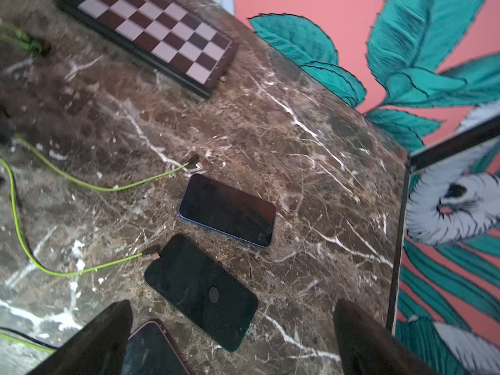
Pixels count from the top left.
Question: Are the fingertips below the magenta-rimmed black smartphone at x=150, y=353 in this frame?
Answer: No.

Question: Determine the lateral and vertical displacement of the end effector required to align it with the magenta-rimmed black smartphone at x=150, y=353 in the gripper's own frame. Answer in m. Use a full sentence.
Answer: The in-plane displacement from the gripper axis to the magenta-rimmed black smartphone at x=150, y=353 amounts to 0.091 meters to the left and 0.170 meters down.

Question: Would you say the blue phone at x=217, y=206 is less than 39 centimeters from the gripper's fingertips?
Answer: yes

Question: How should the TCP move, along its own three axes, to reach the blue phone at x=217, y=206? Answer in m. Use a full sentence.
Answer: In the end effector's own frame, reaching the blue phone at x=217, y=206 takes a move of 0.021 meters to the left, 0.070 meters down and 0.211 meters forward.

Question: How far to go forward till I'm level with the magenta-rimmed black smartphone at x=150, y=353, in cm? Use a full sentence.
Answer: Along where the gripper points, the separation between its tips and the magenta-rimmed black smartphone at x=150, y=353 is 7.3 centimeters.

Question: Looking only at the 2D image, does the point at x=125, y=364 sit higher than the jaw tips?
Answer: No.

